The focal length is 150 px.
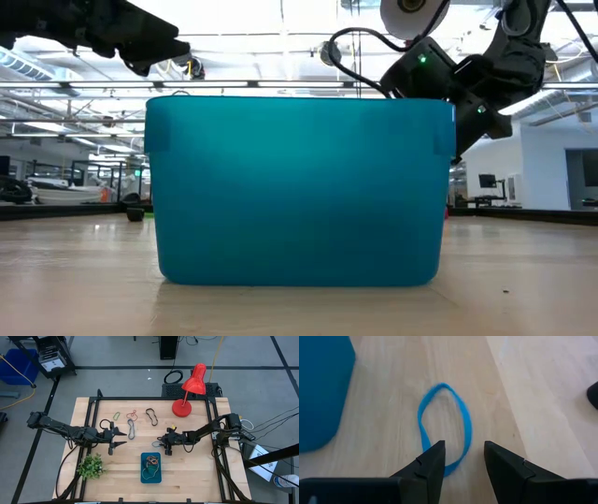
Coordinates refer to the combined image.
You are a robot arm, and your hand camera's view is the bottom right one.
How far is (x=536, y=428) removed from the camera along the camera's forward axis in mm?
123

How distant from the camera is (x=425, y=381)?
0.138m

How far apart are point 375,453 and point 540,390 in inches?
5.93

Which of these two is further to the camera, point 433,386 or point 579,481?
point 433,386

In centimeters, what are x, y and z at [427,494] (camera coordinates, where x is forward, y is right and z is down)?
(6.0, -0.9, 2.9)

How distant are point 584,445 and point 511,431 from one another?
0.059 m

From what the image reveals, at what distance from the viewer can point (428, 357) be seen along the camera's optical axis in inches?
6.02

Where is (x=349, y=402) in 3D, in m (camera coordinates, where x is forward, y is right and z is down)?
(0.123, -0.082, -0.015)

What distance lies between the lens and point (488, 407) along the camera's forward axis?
0.425ft

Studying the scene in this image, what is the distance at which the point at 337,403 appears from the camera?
0.377ft

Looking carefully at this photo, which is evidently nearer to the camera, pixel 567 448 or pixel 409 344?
pixel 567 448

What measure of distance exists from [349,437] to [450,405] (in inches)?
3.15

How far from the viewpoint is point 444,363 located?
0.493 ft

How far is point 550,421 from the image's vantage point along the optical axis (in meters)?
0.128

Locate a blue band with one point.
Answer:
[444, 424]

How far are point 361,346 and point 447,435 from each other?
13.0 centimetres

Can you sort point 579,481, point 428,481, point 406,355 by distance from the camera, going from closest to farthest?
point 579,481 → point 428,481 → point 406,355

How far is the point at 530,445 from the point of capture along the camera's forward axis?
11.6 centimetres
